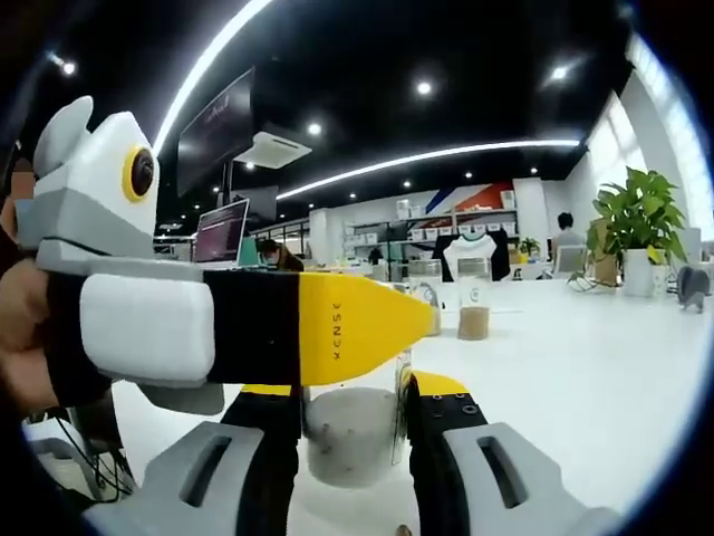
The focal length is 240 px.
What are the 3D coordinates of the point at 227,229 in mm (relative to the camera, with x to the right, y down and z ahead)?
(-468, -141, 767)

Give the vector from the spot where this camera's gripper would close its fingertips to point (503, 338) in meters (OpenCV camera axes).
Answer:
(0.213, 0.052, 0.165)

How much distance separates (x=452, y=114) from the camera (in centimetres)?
270.0

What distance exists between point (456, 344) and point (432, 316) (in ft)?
0.896

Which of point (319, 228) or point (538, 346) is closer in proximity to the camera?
point (538, 346)

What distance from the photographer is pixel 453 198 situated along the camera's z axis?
5006mm

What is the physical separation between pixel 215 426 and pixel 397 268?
17.846 feet

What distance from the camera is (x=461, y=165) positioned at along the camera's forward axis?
446.7 centimetres

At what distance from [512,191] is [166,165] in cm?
679.5

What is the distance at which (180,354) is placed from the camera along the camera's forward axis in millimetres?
34

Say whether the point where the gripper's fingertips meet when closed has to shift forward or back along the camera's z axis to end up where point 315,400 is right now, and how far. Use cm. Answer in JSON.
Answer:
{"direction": "back", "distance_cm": 4.7}

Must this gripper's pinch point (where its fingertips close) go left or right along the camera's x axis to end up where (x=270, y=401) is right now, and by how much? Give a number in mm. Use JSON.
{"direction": "left", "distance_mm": 43}

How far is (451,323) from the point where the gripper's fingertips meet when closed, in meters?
0.341

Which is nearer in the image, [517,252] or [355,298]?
[355,298]

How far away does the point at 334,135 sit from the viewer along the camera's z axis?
328.5 cm

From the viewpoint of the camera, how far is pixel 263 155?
3.069 m

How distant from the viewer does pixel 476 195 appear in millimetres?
4665

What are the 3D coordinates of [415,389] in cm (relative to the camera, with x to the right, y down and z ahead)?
(2.5, 5.1, 8.7)

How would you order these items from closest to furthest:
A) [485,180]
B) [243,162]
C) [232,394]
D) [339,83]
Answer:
[232,394], [339,83], [243,162], [485,180]

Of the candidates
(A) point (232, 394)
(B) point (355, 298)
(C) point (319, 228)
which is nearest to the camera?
(B) point (355, 298)

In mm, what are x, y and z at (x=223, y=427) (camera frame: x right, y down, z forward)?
(-41, 50, 53)

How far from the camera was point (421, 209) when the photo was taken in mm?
5377

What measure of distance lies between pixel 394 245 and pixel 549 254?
2.598 metres

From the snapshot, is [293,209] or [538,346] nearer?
[538,346]

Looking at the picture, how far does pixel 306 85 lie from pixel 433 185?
401.6 cm

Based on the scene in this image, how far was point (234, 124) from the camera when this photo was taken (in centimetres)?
61.5

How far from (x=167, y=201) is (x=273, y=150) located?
11.635 ft
